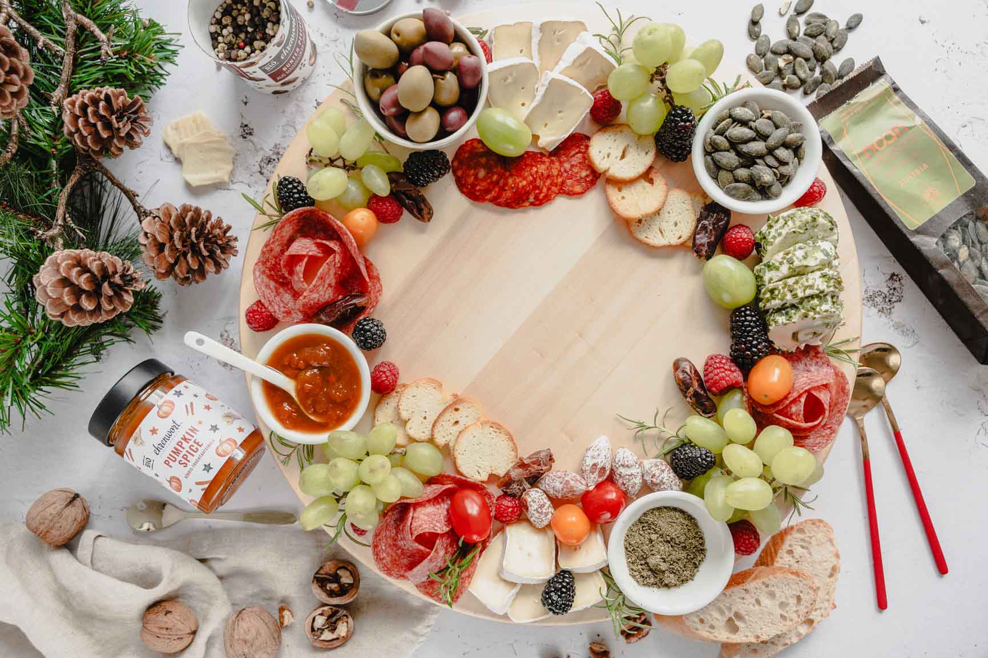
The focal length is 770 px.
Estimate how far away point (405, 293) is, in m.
0.485
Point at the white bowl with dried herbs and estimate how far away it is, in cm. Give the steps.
Location: (670, 553)
Endpoints: (615, 521), (724, 586)
Size in pixels = sqrt((724 - 615)^2 + (586 - 521)^2) = 127 px
True size: about 7.9 cm
Distance = focal length * true size / size in pixels = 770 * 7.9 / 127 = 47.9 cm
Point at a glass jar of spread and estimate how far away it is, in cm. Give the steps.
Location: (178, 434)
Endpoints: (107, 393), (245, 475)
Size in pixels = sqrt((245 - 107)^2 + (475 - 393)^2) = 161 px
True size: about 9.9 cm
Distance = focal length * true size / size in pixels = 770 * 9.9 / 161 = 47.3 cm
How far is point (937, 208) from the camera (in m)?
0.524
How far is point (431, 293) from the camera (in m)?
0.486
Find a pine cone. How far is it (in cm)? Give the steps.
Location: (85, 286)
Endpoints: (35, 287), (143, 285)
Size in pixels = sqrt((143 - 35)^2 + (287 - 285)^2) = 108 px
True size: about 6.3 cm
Distance = focal length * true size / size in pixels = 770 * 6.3 / 108 = 44.9 cm
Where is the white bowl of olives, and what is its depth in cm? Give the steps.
Location: (420, 79)
Endpoints: (390, 19), (451, 143)
Size in pixels = sqrt((451 - 390)^2 + (143 - 19)^2) = 138 px
True size: about 7.9 cm
Distance = focal length * true size / size in pixels = 770 * 7.9 / 138 = 44.1 cm
